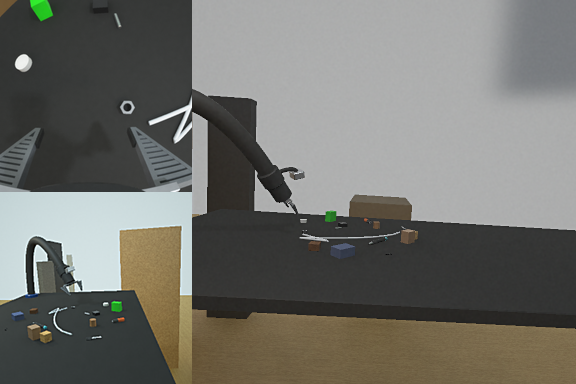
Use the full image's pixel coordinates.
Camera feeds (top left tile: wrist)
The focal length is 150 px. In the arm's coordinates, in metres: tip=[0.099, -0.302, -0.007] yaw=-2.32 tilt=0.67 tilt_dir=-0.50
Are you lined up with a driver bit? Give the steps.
Driver bit: at (117, 20)
Where the gripper would land, going straight down: (96, 130)
Error right in the picture ≈ 0.040 m
Error up in the picture ≈ 0.166 m
Picture right, in the arm's axes = (cos(yaw), sin(yaw)) = (cos(-2.32), sin(-2.32)) = (-0.681, -0.732)
Picture up, in the arm's axes = (-sin(yaw), cos(yaw)) = (0.732, -0.681)
Move = error right × picture right + error up × picture up = 0.040 × (-0.681, -0.732) + 0.166 × (0.732, -0.681) = (0.094, -0.142) m
Goal = tip + move = (0.099, -0.302) + (0.094, -0.142) = (0.193, -0.444) m
Length of the move = √(0.094² + (-0.142)²) = 0.170 m
Lined up (within 0.02 m)? 0.170 ≥ 0.02, so no
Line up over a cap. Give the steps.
Cap: at (23, 63)
Where the gripper would land, going straight down: (96, 130)
Error right in the picture ≈ -0.114 m
Error up in the picture ≈ 0.103 m
Picture right, in the arm's axes = (cos(yaw), sin(yaw)) = (cos(-2.32), sin(-2.32)) = (-0.681, -0.732)
Picture up, in the arm's axes = (-sin(yaw), cos(yaw)) = (0.732, -0.681)
Move = error right × picture right + error up × picture up = -0.114 × (-0.681, -0.732) + 0.103 × (0.732, -0.681) = (0.153, 0.013) m
Goal = tip + move = (0.099, -0.302) + (0.153, 0.013) = (0.252, -0.289) m
Length of the move = √(0.153² + 0.013²) = 0.154 m
Lined up before the move (within 0.02 m)? 0.154 ≥ 0.02, so no
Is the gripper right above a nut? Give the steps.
Nut: at (128, 103)
Where the gripper would land, going straight down: (96, 130)
Error right in the picture ≈ 0.041 m
Error up in the picture ≈ 0.032 m
Picture right, in the arm's axes = (cos(yaw), sin(yaw)) = (cos(-2.32), sin(-2.32)) = (-0.681, -0.732)
Picture up, in the arm's axes = (-sin(yaw), cos(yaw)) = (0.732, -0.681)
Move = error right × picture right + error up × picture up = 0.041 × (-0.681, -0.732) + 0.032 × (0.732, -0.681) = (-0.004, -0.052) m
Goal = tip + move = (0.099, -0.302) + (-0.004, -0.052) = (0.095, -0.354) m
Length of the move = √((-0.004)² + (-0.052)²) = 0.052 m
Lined up (within 0.02 m)? 0.052 ≥ 0.02, so no
